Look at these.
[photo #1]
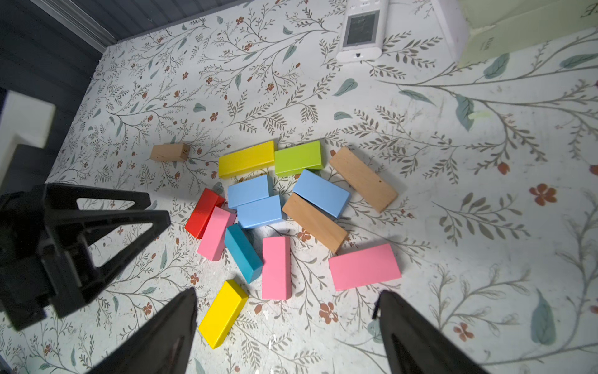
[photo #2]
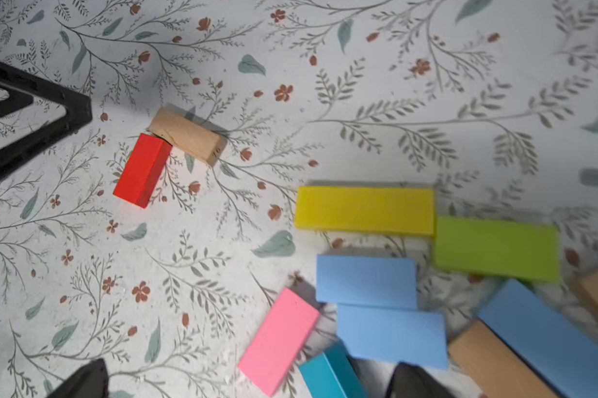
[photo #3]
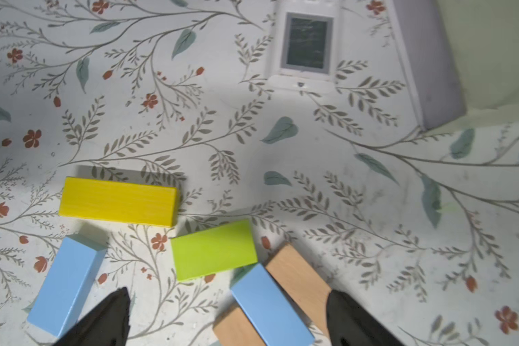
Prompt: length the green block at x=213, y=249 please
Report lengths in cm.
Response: 6.0 centimeters

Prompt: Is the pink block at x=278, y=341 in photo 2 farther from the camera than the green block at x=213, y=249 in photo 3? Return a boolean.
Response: true

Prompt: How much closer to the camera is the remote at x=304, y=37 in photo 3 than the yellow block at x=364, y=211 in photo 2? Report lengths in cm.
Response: 3.2 centimeters

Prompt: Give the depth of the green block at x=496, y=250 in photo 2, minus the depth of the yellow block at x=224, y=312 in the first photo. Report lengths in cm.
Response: -4.7 centimeters

